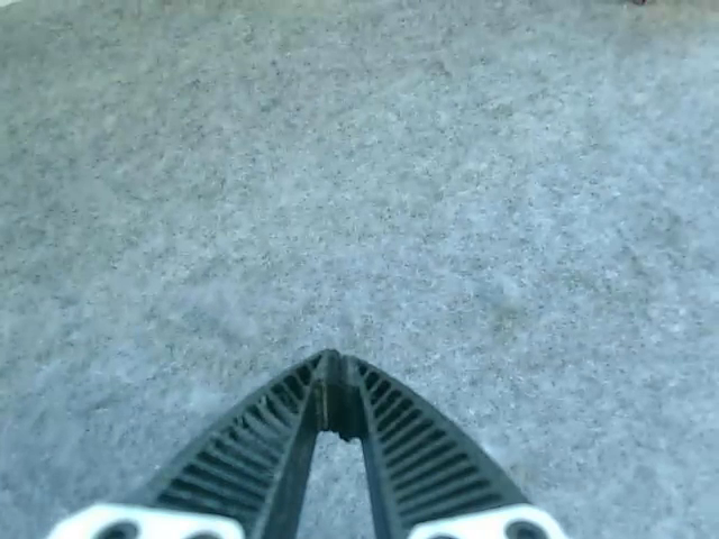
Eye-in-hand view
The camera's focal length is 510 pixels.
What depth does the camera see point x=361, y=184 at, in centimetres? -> 22.1 centimetres
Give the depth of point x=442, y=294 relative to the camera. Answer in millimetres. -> 189 millimetres
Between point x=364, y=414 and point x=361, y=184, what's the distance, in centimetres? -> 13.5 centimetres
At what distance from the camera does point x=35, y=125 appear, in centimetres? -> 27.1 centimetres
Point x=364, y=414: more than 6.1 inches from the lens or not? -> no
